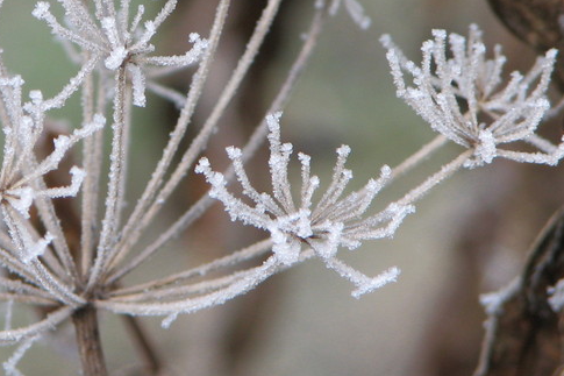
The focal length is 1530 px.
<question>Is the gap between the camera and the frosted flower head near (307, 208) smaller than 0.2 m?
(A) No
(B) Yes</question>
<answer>(B)</answer>
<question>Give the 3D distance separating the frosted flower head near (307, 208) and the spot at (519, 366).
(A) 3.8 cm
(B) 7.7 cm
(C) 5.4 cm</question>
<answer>(C)</answer>
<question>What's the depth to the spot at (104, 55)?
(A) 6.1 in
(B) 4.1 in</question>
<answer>(A)</answer>
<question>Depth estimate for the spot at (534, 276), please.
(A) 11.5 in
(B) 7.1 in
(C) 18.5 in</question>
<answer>(B)</answer>
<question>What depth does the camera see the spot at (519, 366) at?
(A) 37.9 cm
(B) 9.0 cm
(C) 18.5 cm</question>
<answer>(C)</answer>
